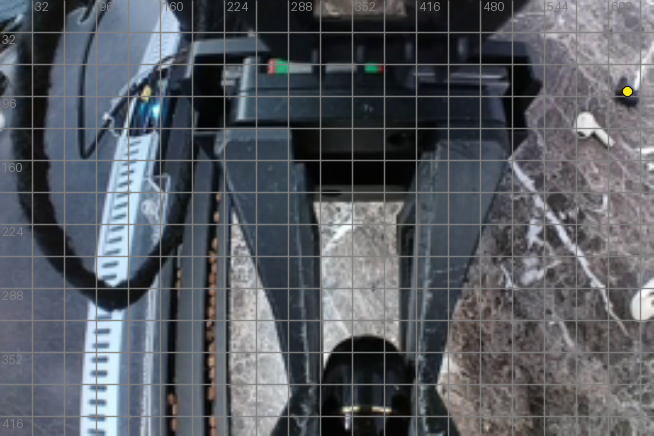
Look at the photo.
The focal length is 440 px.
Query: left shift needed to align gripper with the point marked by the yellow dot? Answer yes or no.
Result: No.
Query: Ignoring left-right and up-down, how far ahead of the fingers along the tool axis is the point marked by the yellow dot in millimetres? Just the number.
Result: 227
